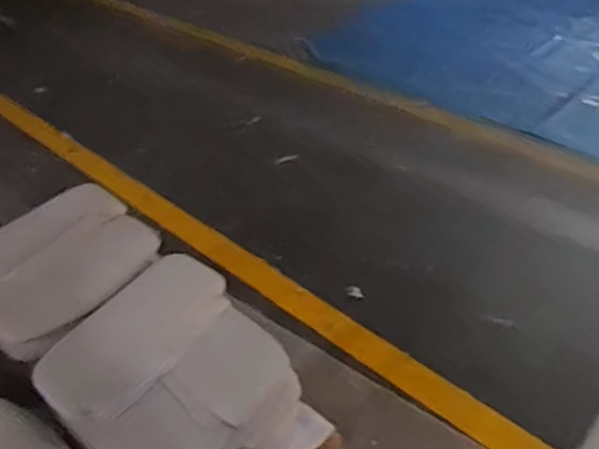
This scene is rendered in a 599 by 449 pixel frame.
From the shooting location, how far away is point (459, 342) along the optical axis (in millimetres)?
2011

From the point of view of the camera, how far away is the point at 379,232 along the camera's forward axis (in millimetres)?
2423

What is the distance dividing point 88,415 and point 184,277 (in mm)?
377

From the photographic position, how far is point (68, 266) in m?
1.46

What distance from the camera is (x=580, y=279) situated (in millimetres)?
1917

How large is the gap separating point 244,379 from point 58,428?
0.40 metres

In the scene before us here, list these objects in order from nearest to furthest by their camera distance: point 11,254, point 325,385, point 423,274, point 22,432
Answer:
point 22,432
point 11,254
point 325,385
point 423,274

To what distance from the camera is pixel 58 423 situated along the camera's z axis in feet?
4.01

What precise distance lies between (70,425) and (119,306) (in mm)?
283

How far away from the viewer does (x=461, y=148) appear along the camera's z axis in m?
2.45

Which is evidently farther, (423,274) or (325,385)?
(423,274)

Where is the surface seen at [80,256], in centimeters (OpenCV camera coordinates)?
(-55.1, 8.1, 148.3)

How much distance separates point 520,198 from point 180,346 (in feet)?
4.06

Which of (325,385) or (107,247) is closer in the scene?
(107,247)

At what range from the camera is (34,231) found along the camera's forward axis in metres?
1.48

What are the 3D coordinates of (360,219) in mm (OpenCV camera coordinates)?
(242, -18, 2397)

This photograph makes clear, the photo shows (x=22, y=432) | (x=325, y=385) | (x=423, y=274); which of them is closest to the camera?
(x=22, y=432)

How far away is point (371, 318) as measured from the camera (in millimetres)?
2088

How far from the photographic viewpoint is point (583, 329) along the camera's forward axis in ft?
6.24

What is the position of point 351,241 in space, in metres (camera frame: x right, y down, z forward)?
(0.210, 0.070, 2.445)

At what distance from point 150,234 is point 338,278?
1082mm

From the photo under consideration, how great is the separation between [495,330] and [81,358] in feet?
4.34
